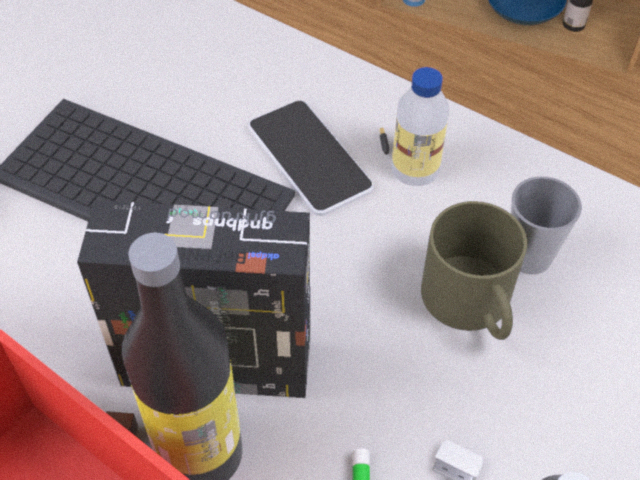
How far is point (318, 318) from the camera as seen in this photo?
35.67 inches

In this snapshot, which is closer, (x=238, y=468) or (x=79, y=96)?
(x=238, y=468)

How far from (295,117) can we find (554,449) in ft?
1.52

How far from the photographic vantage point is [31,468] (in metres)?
0.81

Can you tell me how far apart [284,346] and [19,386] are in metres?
0.24

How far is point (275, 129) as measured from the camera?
1.04 metres

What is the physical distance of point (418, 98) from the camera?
0.92 m

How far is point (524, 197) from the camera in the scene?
91.4cm

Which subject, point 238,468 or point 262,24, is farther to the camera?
point 262,24

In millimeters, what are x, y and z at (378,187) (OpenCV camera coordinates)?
(63, -57, 1006)

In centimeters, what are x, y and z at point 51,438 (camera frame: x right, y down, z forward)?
(-23.9, 17.7, 82.6)

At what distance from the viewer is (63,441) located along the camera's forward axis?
82.4 cm

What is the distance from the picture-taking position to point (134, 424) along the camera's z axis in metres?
0.82

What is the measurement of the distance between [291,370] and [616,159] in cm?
138.7

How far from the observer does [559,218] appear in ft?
3.02

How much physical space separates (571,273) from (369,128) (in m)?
0.28
